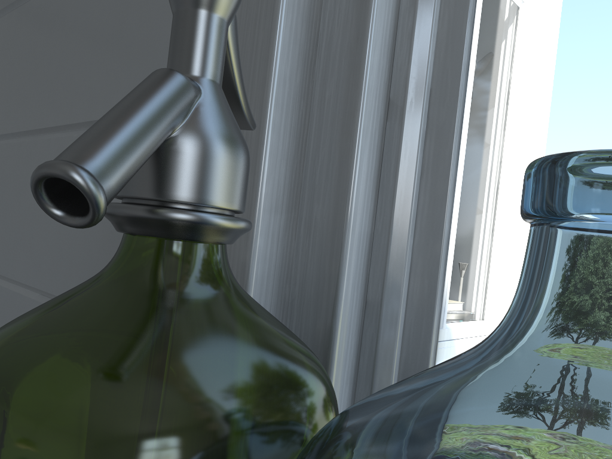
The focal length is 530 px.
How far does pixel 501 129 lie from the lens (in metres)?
0.27

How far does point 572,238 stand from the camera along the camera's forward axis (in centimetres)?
713

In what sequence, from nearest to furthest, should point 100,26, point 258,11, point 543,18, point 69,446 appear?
point 543,18 < point 258,11 < point 100,26 < point 69,446

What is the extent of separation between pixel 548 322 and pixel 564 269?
75 cm

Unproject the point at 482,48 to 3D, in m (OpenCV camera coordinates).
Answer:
(0.09, -0.10, 0.28)

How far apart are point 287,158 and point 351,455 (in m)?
6.42

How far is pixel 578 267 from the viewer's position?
720 centimetres

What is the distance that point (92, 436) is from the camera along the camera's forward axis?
3.60 metres

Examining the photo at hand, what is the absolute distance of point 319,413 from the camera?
2739 mm

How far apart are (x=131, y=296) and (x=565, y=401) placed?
18.4 ft

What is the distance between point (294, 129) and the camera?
29cm

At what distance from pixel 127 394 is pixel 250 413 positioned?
0.86 meters

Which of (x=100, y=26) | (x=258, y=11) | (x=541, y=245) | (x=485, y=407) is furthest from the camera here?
(x=485, y=407)

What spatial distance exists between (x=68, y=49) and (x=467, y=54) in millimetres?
362

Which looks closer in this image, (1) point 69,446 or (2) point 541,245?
(2) point 541,245

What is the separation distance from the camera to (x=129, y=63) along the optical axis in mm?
397

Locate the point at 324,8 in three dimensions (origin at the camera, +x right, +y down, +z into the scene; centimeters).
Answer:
(1, -13, 29)

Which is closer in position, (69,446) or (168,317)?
(69,446)

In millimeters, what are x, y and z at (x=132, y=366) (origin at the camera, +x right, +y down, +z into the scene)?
(-1165, 859, 3568)

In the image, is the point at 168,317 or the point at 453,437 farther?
the point at 453,437

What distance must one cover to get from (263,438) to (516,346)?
3759mm

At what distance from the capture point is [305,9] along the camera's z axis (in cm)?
29

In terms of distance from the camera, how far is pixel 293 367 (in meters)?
2.96
